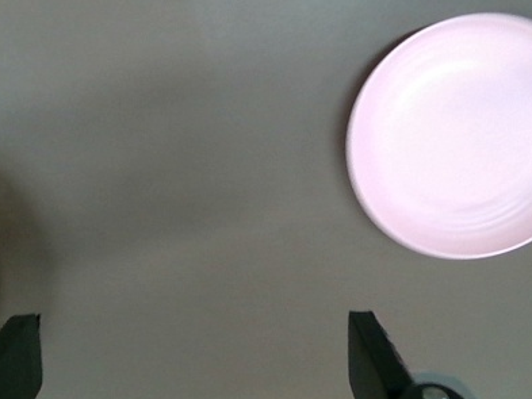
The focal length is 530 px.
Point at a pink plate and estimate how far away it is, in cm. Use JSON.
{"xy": [477, 130], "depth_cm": 42.8}
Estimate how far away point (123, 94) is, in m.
0.44
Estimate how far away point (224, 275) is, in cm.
46.8
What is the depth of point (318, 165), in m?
0.45
